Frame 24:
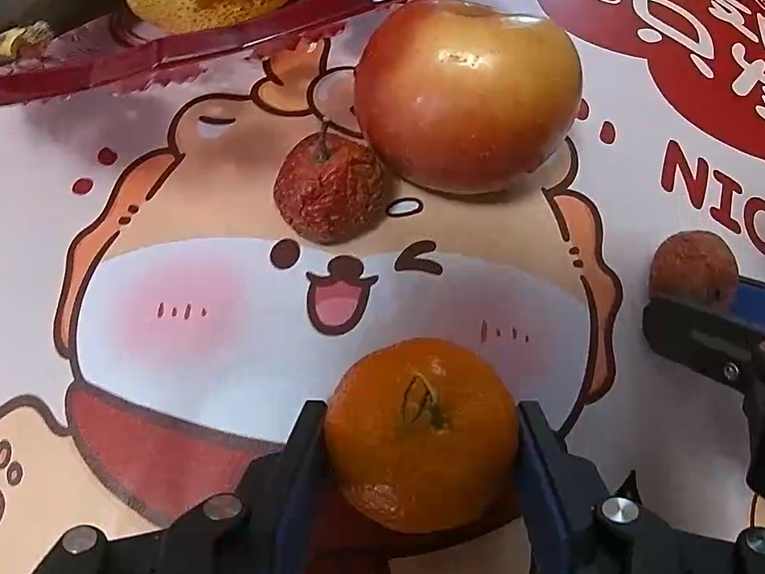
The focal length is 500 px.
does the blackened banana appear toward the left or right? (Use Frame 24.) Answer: Left
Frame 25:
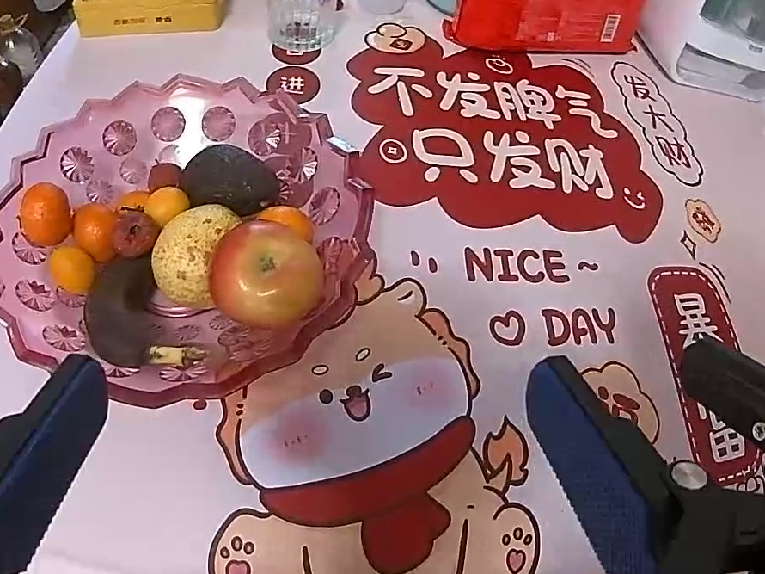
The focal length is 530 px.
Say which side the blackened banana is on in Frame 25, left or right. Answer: Left
